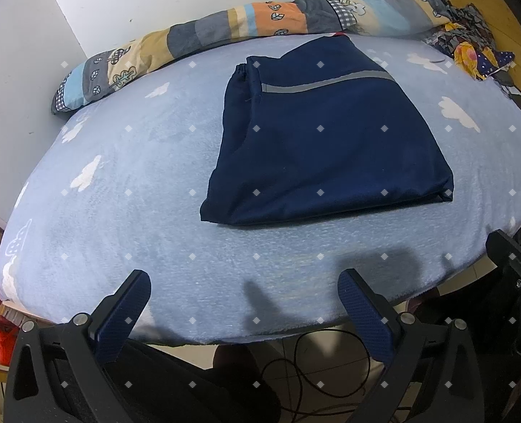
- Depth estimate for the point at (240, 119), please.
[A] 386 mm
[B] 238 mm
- [B]
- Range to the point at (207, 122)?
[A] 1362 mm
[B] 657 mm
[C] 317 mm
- [C]
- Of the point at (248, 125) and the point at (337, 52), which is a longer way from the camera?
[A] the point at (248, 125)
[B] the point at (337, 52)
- [B]
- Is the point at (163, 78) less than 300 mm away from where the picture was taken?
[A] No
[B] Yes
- [A]
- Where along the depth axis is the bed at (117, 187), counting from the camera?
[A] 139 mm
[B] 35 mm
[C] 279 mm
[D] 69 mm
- [C]
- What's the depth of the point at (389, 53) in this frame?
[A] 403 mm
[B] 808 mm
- [A]
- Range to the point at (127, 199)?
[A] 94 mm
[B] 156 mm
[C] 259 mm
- [C]
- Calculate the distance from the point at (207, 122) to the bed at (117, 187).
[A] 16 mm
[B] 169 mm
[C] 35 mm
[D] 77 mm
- [B]
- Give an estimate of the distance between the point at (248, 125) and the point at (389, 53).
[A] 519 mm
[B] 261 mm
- [A]
